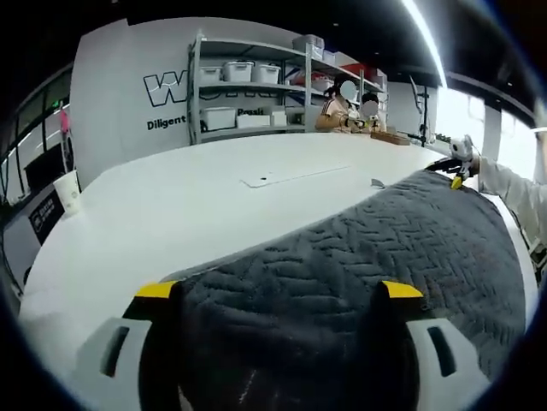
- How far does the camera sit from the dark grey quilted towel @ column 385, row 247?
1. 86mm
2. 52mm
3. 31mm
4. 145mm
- 4
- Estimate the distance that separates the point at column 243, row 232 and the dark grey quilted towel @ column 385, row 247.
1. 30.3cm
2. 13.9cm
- 2
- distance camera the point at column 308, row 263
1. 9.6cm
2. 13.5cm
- 2
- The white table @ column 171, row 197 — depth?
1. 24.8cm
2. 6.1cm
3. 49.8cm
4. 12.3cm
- 1
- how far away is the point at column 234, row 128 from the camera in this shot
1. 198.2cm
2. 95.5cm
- 1
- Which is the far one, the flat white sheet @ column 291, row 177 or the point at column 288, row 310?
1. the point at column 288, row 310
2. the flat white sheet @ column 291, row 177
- 2
